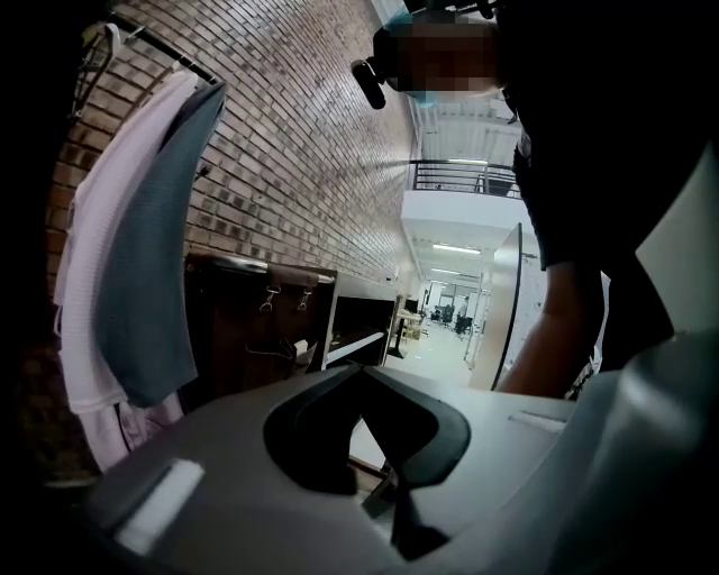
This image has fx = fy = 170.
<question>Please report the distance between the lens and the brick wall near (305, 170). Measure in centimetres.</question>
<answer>86.0 centimetres</answer>
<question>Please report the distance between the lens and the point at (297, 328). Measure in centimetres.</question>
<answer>43.7 centimetres</answer>
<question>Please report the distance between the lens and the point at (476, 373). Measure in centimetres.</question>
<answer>171.8 centimetres</answer>
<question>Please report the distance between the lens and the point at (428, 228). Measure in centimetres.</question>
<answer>333.3 centimetres</answer>
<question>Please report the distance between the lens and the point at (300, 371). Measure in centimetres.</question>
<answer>40.4 centimetres</answer>
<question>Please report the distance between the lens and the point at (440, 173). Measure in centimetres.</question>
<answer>305.2 centimetres</answer>
